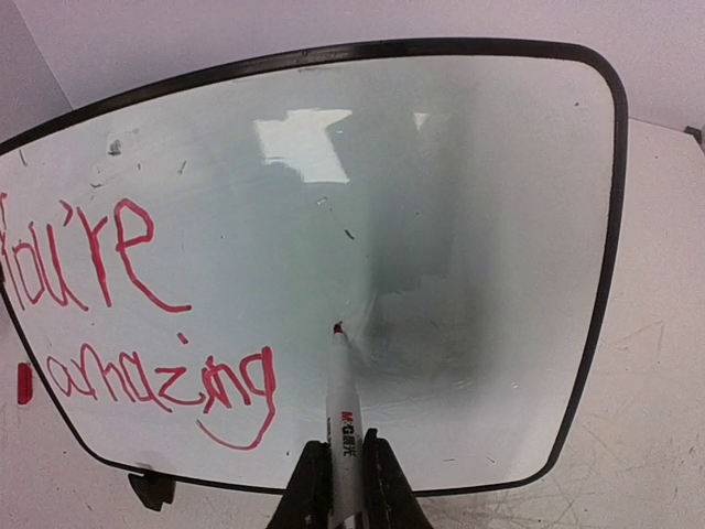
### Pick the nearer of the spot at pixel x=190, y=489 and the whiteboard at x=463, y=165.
The whiteboard at x=463, y=165.

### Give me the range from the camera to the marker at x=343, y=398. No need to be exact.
Approx. 105 mm.

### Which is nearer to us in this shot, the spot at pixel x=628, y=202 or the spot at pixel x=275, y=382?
The spot at pixel x=275, y=382.

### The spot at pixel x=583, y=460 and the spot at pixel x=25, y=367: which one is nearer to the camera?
The spot at pixel x=583, y=460.

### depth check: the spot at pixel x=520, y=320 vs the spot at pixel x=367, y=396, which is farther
The spot at pixel x=367, y=396.

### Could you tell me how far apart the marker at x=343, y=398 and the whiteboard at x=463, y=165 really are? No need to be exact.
Approx. 80 mm.

